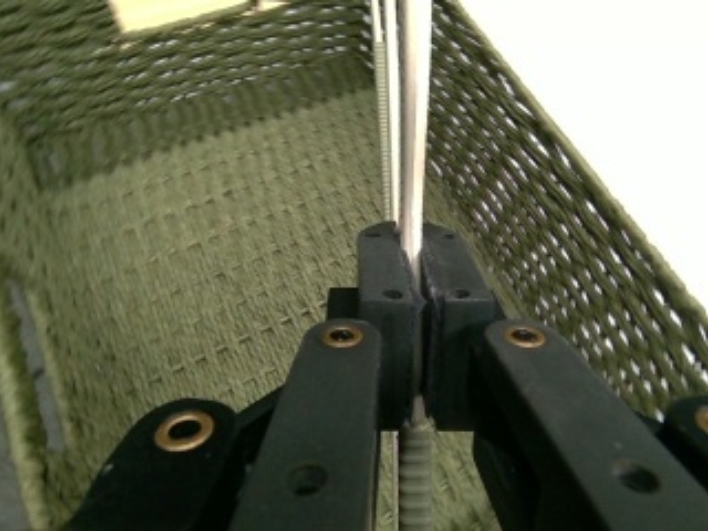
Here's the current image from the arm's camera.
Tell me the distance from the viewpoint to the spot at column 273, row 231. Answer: Somewhere near 32 cm.
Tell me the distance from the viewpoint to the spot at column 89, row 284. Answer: Somewhere near 29 cm.
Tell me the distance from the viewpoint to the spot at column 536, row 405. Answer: Somewhere near 6 cm.
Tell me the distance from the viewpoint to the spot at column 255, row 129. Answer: Somewhere near 35 cm.
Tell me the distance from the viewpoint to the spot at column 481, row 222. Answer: Somewhere near 32 cm.
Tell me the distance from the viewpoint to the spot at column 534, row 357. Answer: Somewhere near 7 cm.
